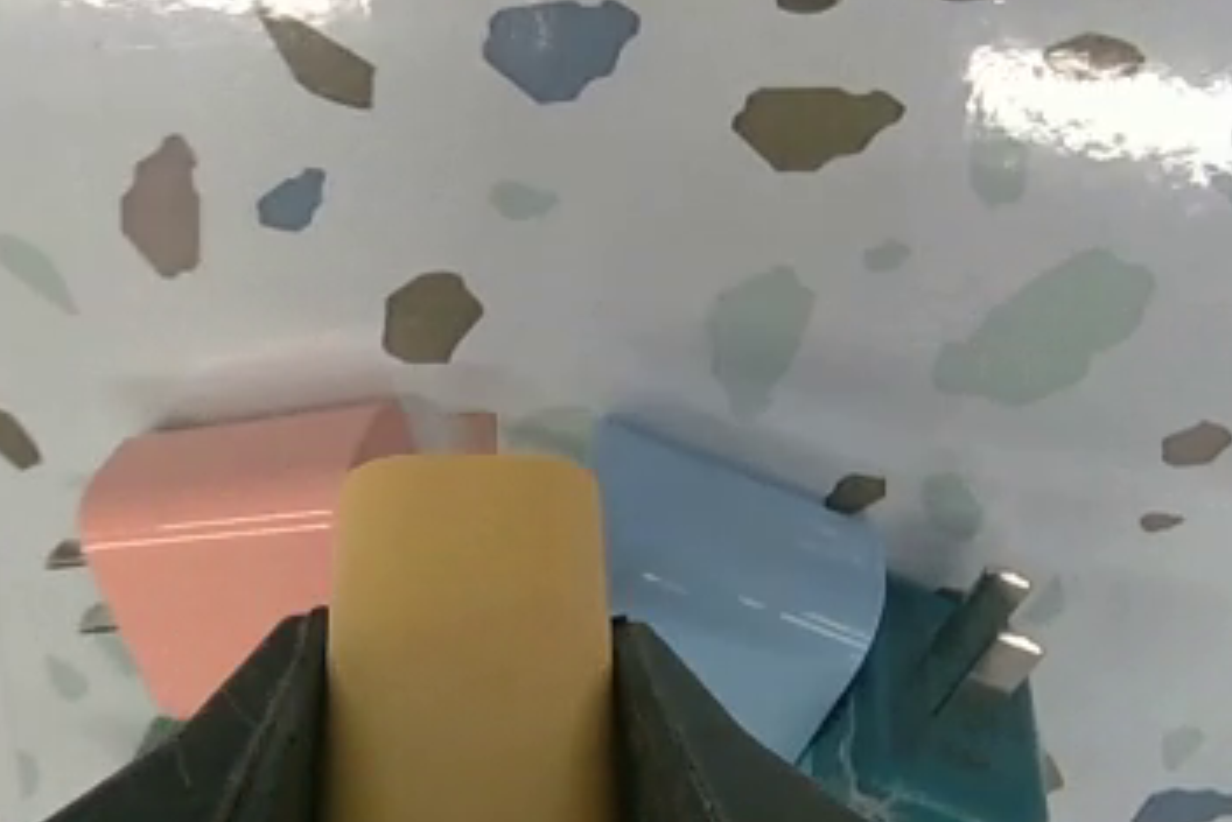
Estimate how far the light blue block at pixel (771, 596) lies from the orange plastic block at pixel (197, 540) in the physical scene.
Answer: 7.6 cm
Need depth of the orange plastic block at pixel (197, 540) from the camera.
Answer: 18.6 cm
